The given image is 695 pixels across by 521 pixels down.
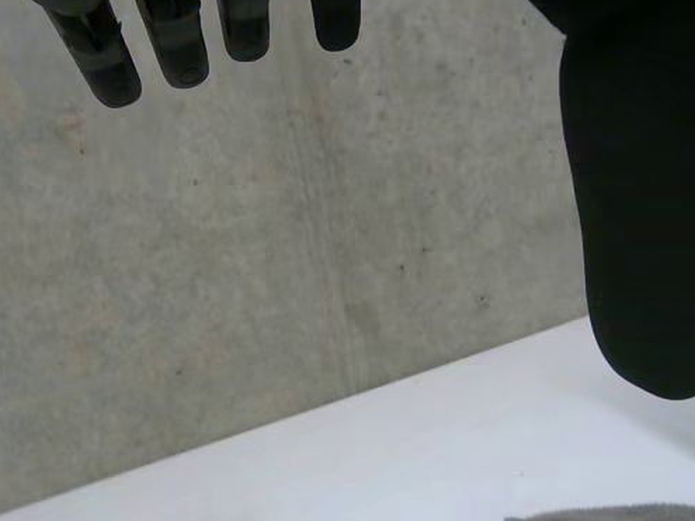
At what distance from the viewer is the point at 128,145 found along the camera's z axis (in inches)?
24.08

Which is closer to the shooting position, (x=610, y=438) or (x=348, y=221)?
(x=610, y=438)

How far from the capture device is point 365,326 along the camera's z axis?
0.73 m

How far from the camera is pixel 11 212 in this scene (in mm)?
586

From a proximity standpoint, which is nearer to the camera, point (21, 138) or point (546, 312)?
point (21, 138)

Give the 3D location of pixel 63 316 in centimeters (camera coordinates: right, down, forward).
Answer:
(-31.6, 6.3, 61.6)

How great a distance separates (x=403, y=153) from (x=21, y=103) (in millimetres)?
437

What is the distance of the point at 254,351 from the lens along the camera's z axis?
69.1cm

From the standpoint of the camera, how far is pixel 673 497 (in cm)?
44.7

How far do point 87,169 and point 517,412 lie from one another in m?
0.55

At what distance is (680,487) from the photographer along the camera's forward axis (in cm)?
45.7

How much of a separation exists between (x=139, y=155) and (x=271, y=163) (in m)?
0.15

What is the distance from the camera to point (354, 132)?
69.2cm

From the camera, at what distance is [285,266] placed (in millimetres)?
688

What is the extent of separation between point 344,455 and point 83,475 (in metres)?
0.31

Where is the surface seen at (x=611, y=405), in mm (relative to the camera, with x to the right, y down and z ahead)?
(288, 158, 595)

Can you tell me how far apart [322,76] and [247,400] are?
0.41 meters

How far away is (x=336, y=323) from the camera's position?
720 millimetres

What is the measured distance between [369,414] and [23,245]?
437mm

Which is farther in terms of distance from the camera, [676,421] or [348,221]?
[348,221]

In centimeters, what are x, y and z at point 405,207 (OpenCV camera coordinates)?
(7.6, -7.0, 72.8)
